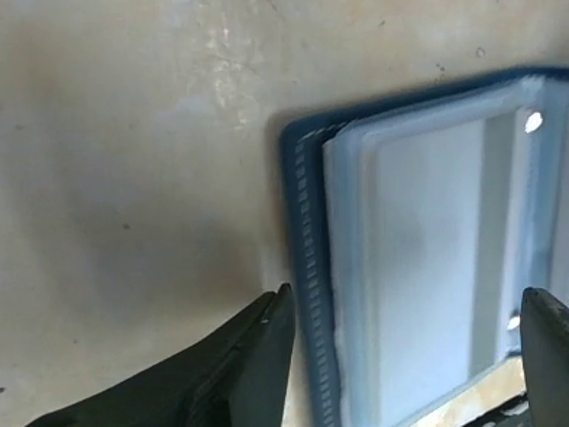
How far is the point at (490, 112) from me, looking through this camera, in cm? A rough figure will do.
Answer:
about 17 centimeters
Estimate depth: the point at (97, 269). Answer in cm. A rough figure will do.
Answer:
about 14 centimeters
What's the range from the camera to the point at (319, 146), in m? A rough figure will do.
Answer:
about 0.15 meters
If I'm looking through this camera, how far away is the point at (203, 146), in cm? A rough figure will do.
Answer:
about 14 centimeters
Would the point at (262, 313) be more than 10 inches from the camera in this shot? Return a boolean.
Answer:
false
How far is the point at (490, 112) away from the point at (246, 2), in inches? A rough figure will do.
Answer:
about 3 inches
